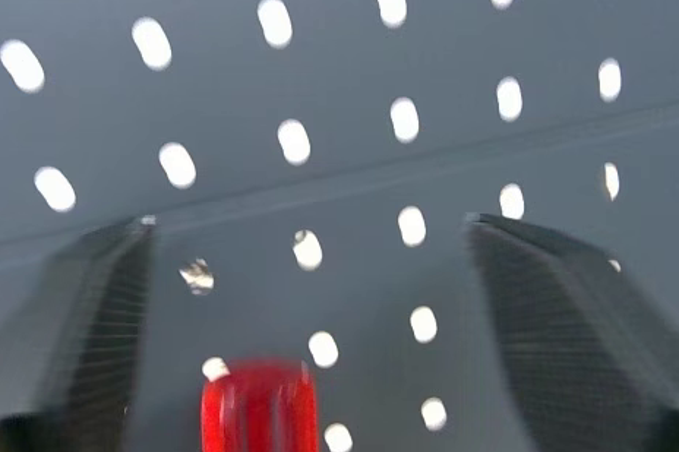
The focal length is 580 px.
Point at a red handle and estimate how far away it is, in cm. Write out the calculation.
Position in the image: (259, 441)
Edge pixels: (201, 447), (318, 443)
Size in the image = √((318 - 201)² + (447 - 443)²) = 117 px
True size ≈ 2.1 cm
Depth = focal length × true size / size in the image = 580 × 2.1 / 117 = 10.4 cm
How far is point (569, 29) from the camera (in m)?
0.124
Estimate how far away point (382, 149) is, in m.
0.121
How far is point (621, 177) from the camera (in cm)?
13.1
